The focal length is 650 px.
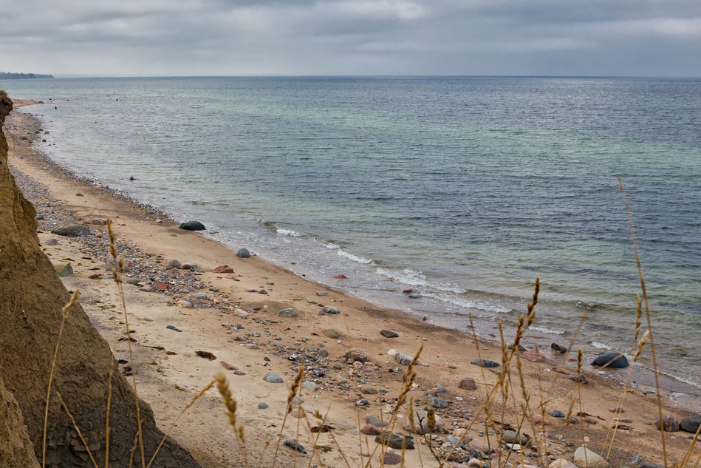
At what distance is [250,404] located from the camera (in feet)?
35.1

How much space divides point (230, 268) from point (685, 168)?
38235 mm

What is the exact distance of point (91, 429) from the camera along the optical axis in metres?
7.10

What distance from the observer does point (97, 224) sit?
23.8 m

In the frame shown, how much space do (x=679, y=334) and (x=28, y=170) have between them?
34.4m

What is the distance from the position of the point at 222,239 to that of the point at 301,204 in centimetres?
802

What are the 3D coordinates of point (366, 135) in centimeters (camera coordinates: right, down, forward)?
(151, -1006, 6655)

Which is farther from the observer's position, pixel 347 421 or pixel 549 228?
pixel 549 228

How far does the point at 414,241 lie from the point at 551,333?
30.8 ft

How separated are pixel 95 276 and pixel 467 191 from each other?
24.5m

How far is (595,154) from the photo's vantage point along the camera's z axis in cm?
5580

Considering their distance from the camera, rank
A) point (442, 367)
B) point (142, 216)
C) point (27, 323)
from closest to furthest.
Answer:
1. point (27, 323)
2. point (442, 367)
3. point (142, 216)

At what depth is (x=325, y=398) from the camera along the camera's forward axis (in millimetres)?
11841

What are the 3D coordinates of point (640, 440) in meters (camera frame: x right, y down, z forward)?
(5.08, 3.63, 12.60)

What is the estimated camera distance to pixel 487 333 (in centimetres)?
1663

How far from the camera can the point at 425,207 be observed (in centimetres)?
3216

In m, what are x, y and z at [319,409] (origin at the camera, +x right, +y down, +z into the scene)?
(-0.54, 2.85, 10.87)

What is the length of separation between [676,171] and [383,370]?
129 ft

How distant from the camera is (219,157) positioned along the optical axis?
49.4 meters

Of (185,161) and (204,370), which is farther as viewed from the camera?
(185,161)

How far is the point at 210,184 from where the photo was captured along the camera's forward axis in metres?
37.9

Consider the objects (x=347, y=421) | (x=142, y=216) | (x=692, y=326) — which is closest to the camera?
(x=347, y=421)

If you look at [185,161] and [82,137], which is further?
[82,137]
